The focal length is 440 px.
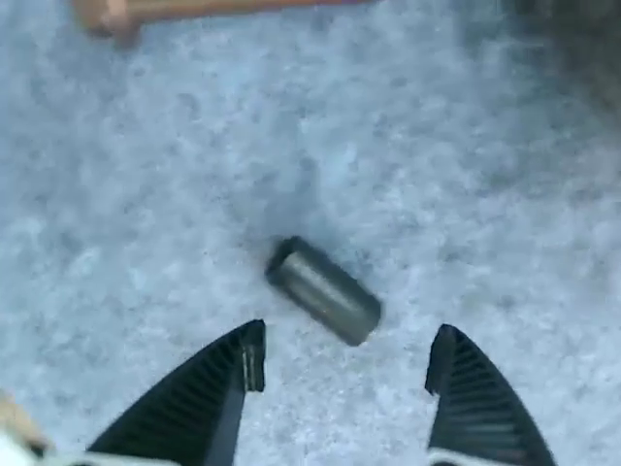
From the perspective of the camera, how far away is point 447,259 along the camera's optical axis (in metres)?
0.144

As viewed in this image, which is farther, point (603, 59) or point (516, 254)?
point (516, 254)

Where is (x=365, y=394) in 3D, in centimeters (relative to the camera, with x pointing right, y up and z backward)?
(1.8, -6.2, -16.8)

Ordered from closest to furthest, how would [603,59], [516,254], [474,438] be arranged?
[474,438] < [603,59] < [516,254]

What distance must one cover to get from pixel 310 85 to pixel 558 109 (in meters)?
0.070

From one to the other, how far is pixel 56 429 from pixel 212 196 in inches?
4.81

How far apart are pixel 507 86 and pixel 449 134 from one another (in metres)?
0.020

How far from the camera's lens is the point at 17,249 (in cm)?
14.2

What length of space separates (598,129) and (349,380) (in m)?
0.116

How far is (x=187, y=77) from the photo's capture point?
12.1cm

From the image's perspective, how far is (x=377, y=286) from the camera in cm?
14.8

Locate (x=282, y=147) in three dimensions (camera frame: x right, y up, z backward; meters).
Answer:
(-0.010, 0.025, -0.129)

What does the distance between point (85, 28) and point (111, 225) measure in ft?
0.186

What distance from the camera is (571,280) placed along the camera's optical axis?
0.146 metres

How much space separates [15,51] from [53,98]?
15 mm

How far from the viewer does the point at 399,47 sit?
4.66 inches

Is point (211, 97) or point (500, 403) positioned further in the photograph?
point (211, 97)

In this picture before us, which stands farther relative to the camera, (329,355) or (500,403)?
(329,355)

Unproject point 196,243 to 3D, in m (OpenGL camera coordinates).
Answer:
(-0.039, -0.003, -0.141)

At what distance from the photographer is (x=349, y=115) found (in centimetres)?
12.6

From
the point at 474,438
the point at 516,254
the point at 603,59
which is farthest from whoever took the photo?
the point at 516,254

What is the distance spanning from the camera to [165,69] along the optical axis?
12.0 centimetres

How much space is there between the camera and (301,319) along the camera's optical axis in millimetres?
154
